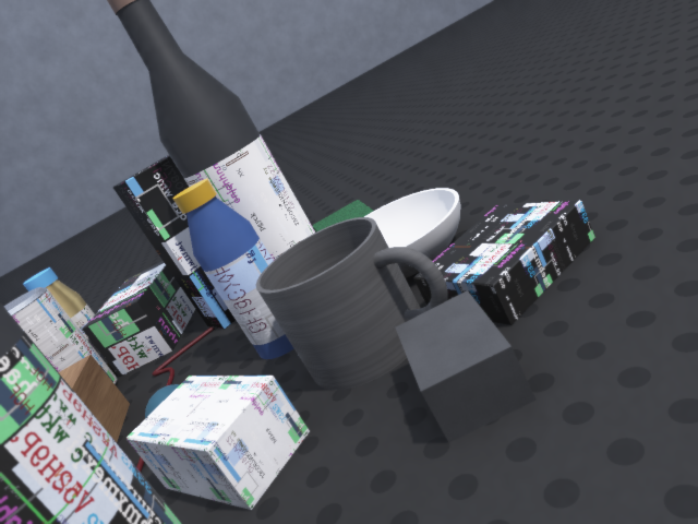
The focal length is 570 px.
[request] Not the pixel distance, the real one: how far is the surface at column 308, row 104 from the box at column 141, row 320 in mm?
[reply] ~2356 mm.
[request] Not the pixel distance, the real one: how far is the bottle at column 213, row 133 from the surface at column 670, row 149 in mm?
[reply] ~358 mm.
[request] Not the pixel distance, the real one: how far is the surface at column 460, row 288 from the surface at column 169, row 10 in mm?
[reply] ~2613 mm.
